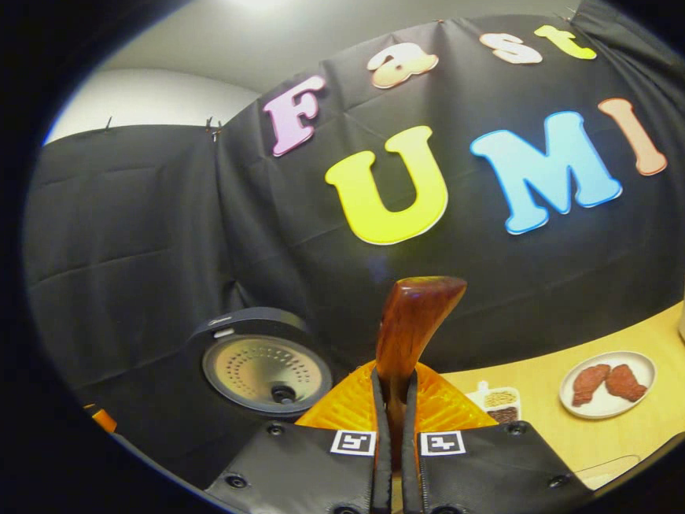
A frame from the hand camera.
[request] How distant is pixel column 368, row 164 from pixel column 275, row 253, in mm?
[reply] 526
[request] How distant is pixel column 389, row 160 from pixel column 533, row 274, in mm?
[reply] 540
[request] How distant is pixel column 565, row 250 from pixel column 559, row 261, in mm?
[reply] 36
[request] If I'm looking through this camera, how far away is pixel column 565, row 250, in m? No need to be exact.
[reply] 0.45
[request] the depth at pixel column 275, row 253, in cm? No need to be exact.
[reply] 98
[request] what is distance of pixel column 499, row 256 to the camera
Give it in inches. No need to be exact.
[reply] 22
